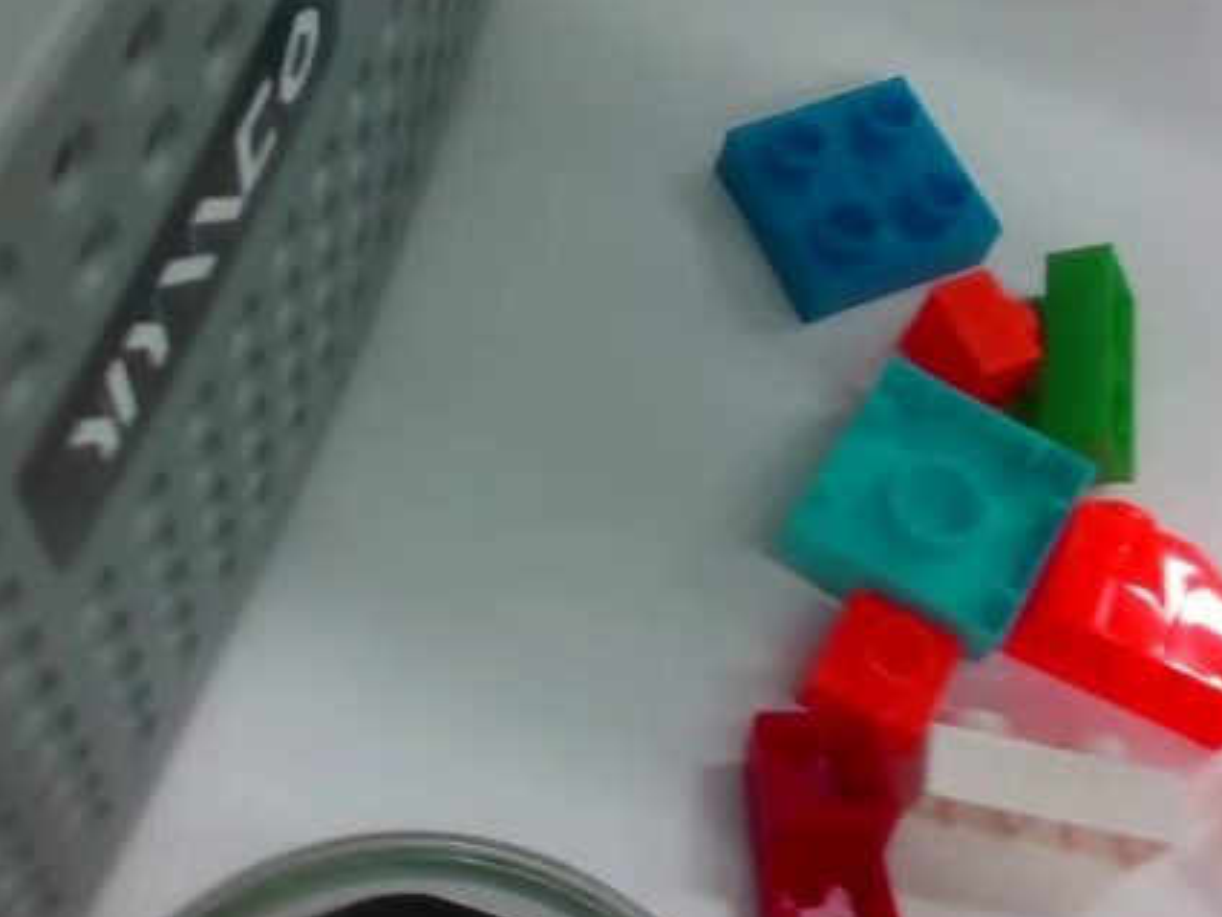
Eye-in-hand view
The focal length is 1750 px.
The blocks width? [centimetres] 3.1 cm
